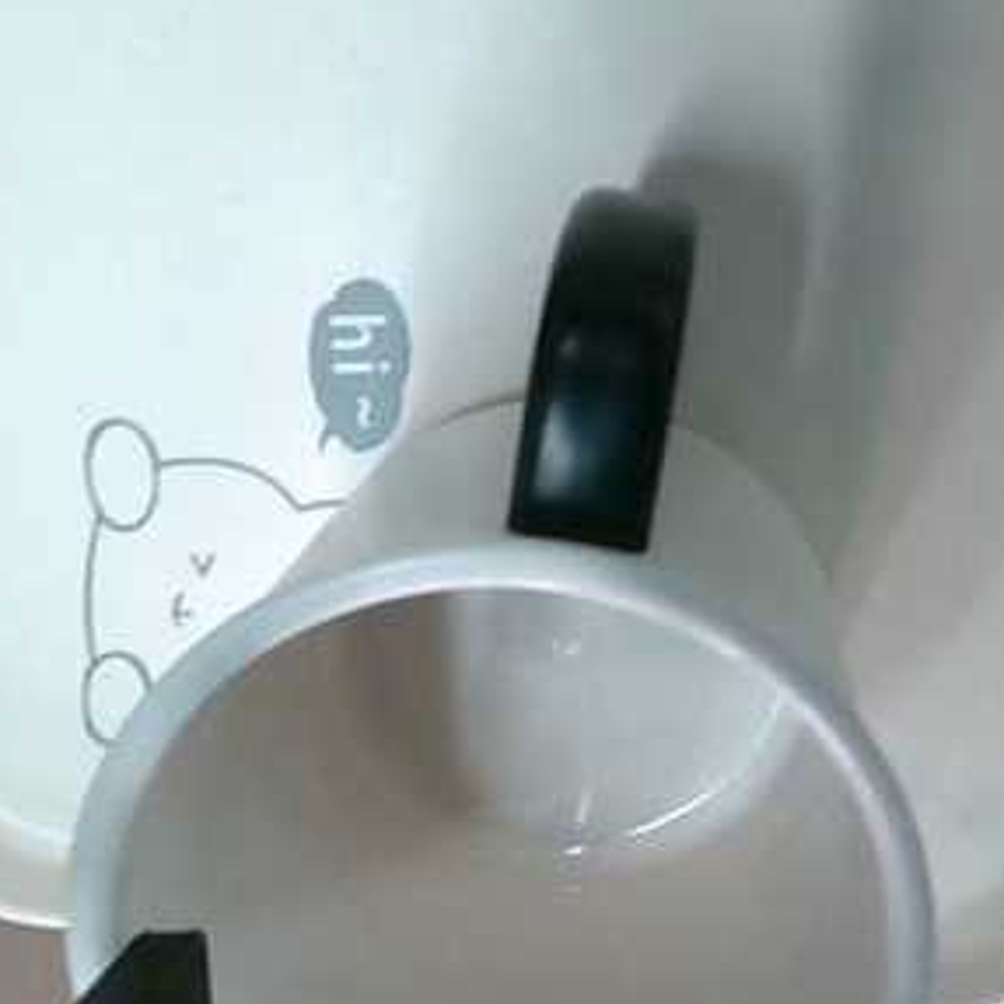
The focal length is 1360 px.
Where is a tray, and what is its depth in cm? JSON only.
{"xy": [204, 12], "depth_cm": 20.8}
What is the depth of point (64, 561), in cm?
22.8
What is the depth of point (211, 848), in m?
0.18
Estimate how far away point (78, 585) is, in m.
0.23
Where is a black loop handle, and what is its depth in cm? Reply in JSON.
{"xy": [606, 362], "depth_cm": 14.3}
